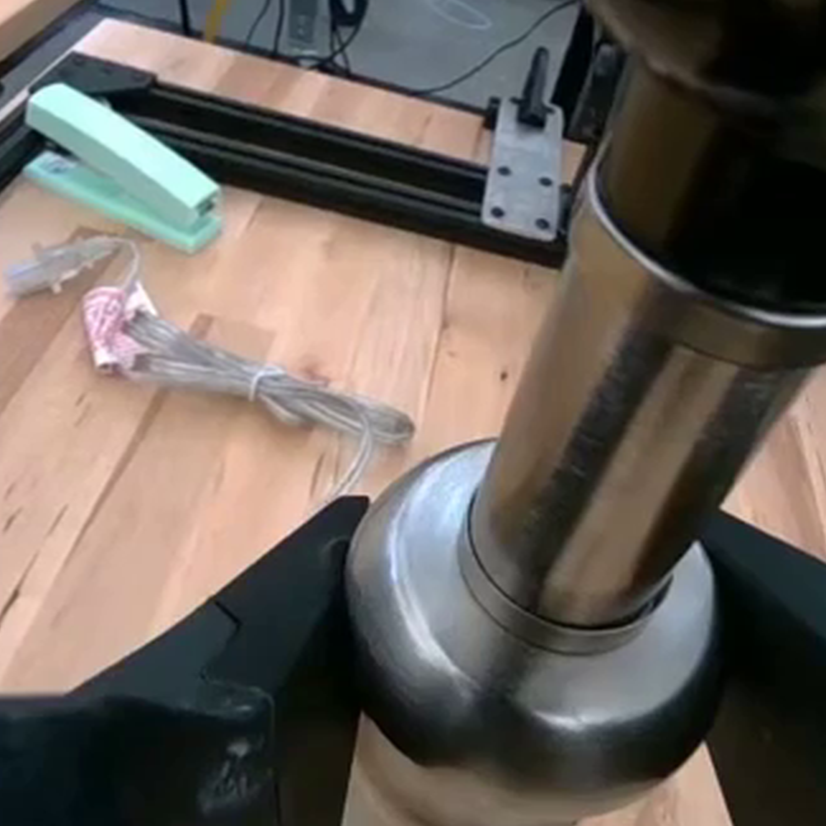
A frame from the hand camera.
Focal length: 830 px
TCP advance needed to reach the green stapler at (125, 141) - 34 centimetres
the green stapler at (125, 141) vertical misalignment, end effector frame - 4 centimetres up
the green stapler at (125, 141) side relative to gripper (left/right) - left
